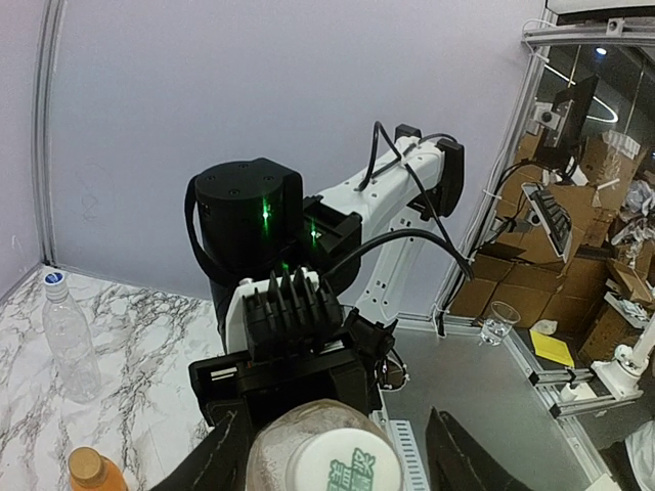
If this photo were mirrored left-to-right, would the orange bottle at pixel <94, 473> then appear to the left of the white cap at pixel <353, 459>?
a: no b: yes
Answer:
a
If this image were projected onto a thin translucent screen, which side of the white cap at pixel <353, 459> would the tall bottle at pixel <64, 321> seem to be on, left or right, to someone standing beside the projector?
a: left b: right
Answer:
a
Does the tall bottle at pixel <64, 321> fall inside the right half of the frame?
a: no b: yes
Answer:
a
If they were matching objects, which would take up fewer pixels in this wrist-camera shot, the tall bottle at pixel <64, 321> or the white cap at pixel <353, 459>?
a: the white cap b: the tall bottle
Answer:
b
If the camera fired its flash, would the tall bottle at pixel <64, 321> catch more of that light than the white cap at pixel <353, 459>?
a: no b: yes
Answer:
a
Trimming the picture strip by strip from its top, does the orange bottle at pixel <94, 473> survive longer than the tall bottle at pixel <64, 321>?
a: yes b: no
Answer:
a
